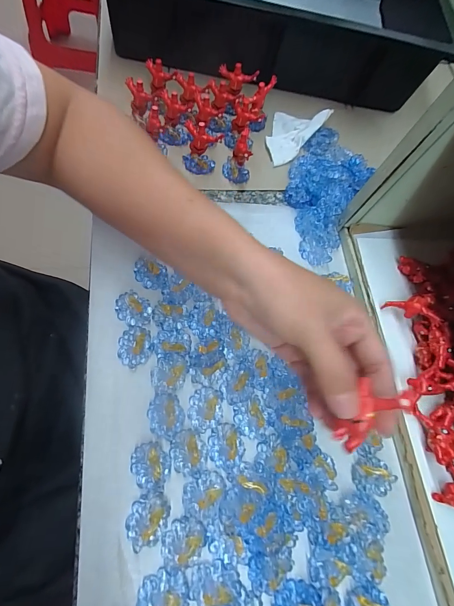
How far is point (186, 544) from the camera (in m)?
0.229
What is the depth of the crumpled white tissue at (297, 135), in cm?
40.1
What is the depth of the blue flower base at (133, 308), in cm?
29.8
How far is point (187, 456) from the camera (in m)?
0.254
